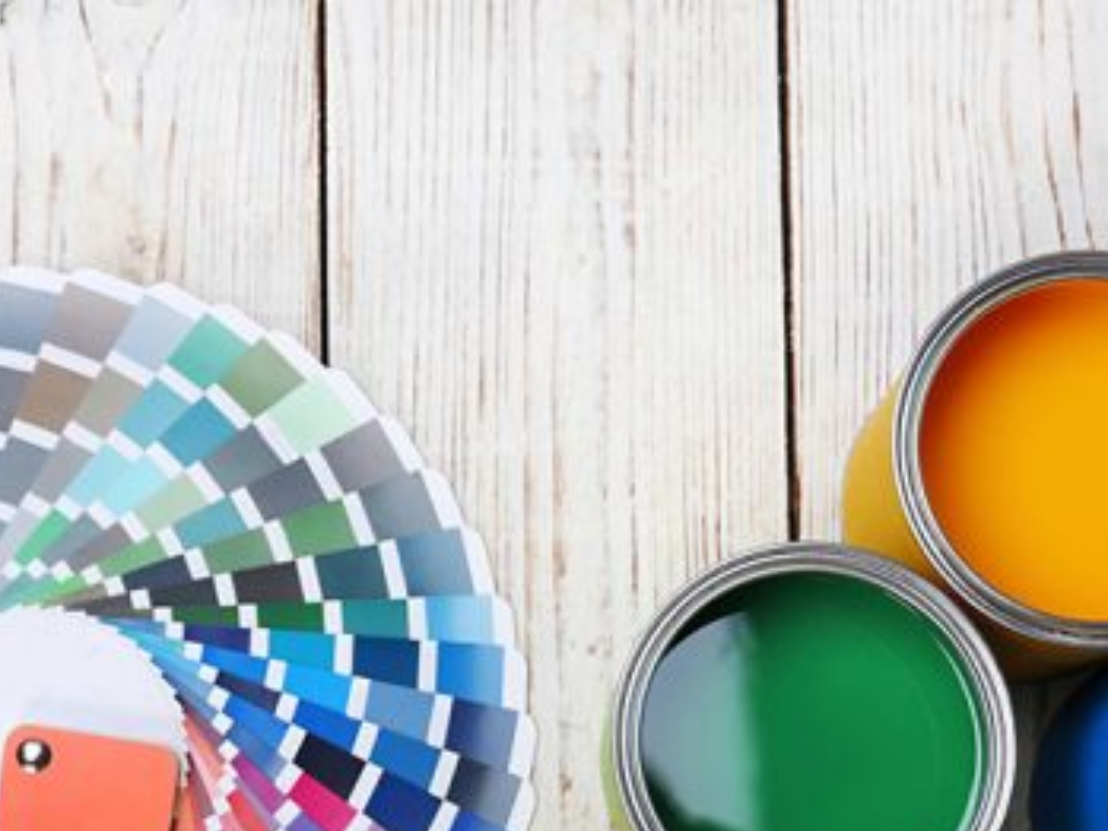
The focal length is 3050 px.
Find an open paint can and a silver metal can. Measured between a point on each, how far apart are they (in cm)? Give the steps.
Open paint can: at (811, 746), depth ≈ 82.3 cm
Silver metal can: at (966, 677), depth ≈ 81.8 cm
Offset across the image ≈ 4.5 cm
Depth offset = 82.3 - 81.8 = 0.5 cm
Distance = √(offset across the image² + depth offset²) = √(4.5² + 0.5²) = 4.5 cm
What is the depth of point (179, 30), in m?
0.899
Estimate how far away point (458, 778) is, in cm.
87.2
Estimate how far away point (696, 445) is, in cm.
88.9
